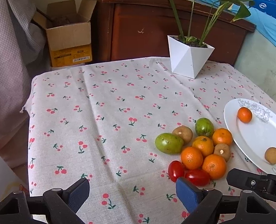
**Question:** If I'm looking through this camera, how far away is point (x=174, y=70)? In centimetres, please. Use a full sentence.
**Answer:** Measured from the camera, point (x=174, y=70) is 42.0 cm away.

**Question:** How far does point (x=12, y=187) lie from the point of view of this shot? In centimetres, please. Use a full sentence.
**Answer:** Point (x=12, y=187) has a depth from the camera of 33.8 cm.

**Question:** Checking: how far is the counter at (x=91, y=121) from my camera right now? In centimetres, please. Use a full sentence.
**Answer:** Looking through the camera, the counter at (x=91, y=121) is about 25.5 cm away.

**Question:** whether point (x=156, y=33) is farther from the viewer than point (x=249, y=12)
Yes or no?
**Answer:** yes

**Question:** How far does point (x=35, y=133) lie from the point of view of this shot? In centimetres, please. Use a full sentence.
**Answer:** From where the picture was taken, point (x=35, y=133) is about 22.2 cm away.

